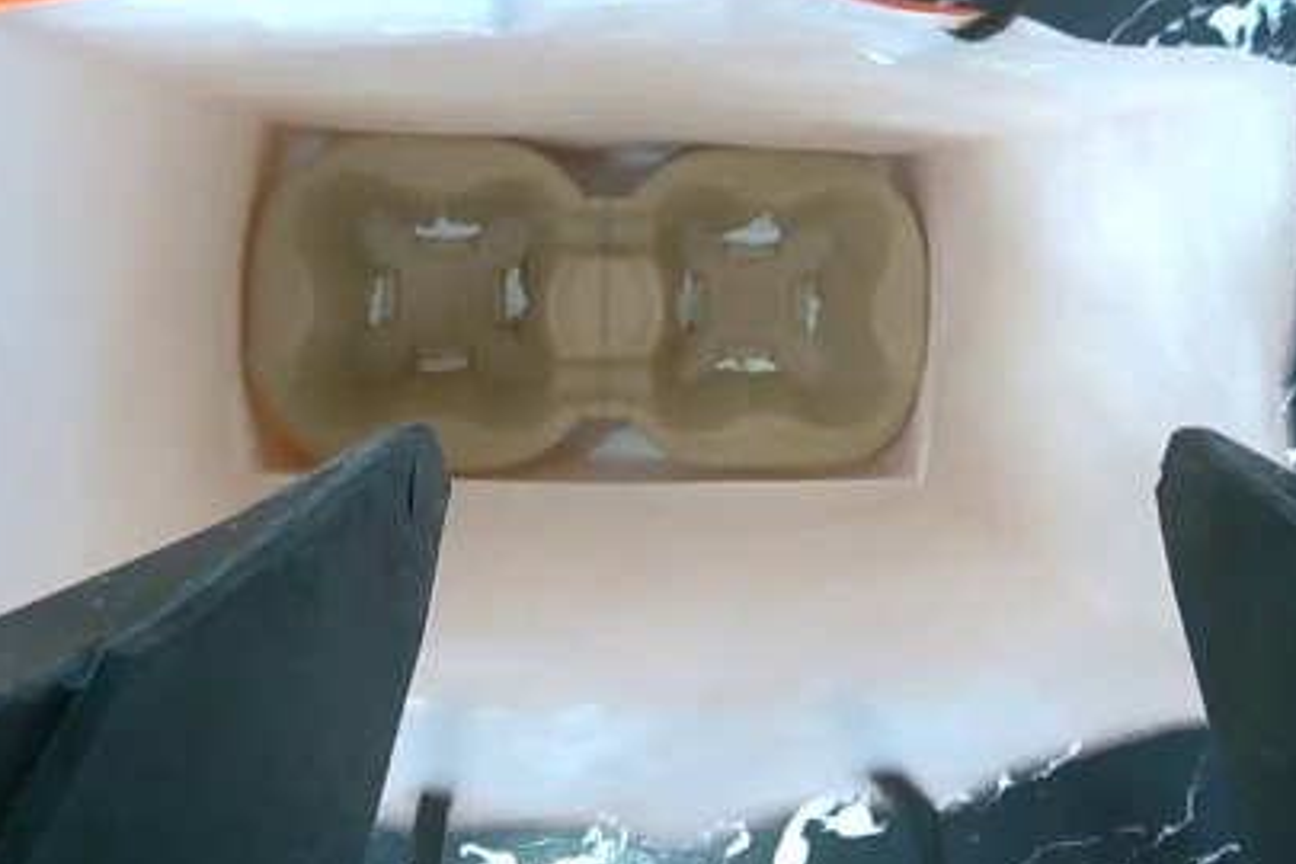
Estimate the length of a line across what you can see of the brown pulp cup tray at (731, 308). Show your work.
Real span ≈ 21.8 cm
Opposite edges: (248, 305), (926, 305)
Span in the image = 926 − 248 = 678 px
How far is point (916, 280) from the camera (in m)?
0.429
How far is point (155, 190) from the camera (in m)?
0.279
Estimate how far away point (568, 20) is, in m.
0.215
